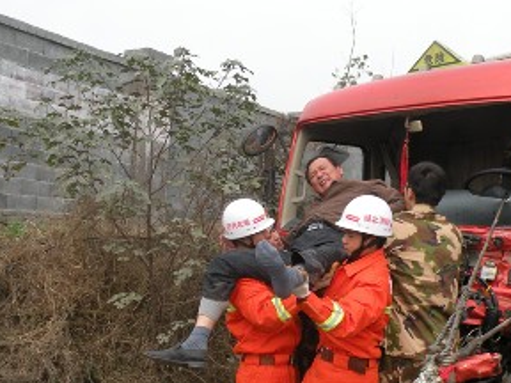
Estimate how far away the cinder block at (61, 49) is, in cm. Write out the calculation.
Edges: (45, 45), (74, 51)
Actual size ≈ 25.0 cm
Size in the image = √((74 − 45)² + (51 − 45)²) = 30 px
Focal length ≈ 630 px
Distance from the camera = focal length × actual size / size in the image = 630 × 25.0 / 30 = 525.0 cm
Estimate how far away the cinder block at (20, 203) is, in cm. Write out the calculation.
Edges: (7, 202), (37, 202)
Actual size ≈ 25.7 cm
Size in the image = 37 − 7 = 30 px
Distance from the camera = focal length × actual size / size in the image = 630 × 25.7 / 30 = 539.7 cm
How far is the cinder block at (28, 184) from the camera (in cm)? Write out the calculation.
Edges: (12, 184), (40, 185)
Actual size ≈ 24.4 cm
Size in the image = √((40 − 12)² + (185 − 184)²) = 28 px
Distance from the camera = focal length × actual size / size in the image = 630 × 24.4 / 28 = 549.0 cm
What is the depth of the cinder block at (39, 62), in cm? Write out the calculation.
Edges: (26, 55), (52, 62)
Actual size ≈ 23.3 cm
Size in the image = √((52 − 26)² + (62 − 55)²) = 27 px
Distance from the camera = focal length × actual size / size in the image = 630 × 23.3 / 27 = 543.7 cm
